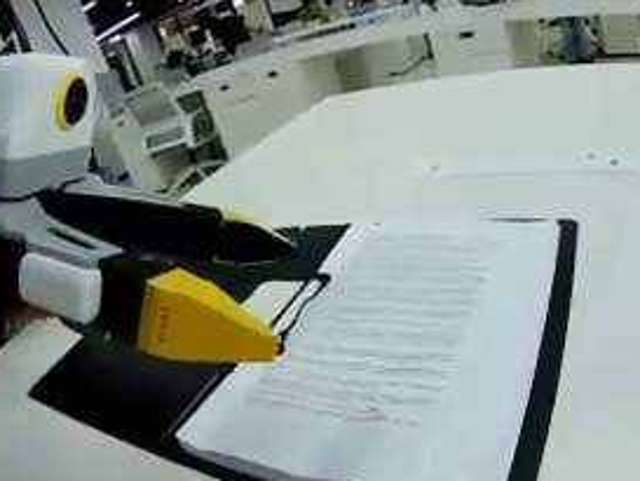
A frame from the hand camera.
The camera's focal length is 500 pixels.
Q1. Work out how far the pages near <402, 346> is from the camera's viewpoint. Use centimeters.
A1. 33.3cm

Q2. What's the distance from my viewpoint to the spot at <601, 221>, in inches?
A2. 16.0in

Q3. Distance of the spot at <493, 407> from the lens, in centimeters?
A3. 25.9cm

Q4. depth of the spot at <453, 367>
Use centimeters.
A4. 29.8cm

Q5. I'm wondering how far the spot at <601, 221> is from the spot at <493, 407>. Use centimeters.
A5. 24.6cm

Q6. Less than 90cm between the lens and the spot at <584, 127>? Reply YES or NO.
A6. YES

